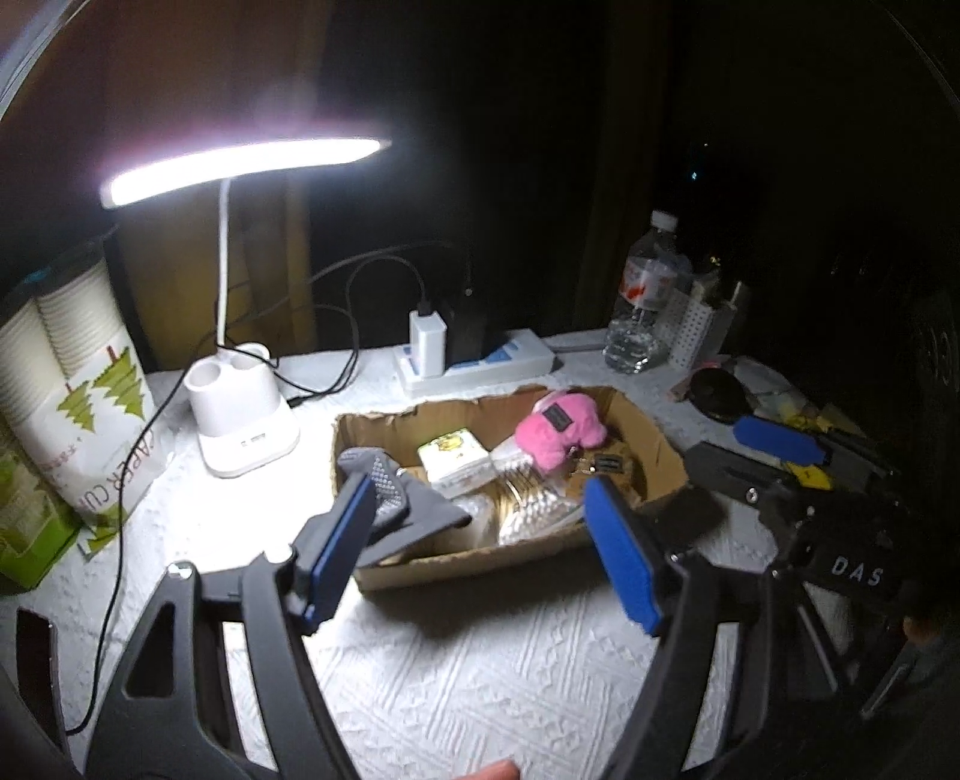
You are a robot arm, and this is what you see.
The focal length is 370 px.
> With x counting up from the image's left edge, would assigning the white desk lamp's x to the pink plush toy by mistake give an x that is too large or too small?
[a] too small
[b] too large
[a]
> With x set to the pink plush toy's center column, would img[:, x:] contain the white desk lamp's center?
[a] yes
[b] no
[b]
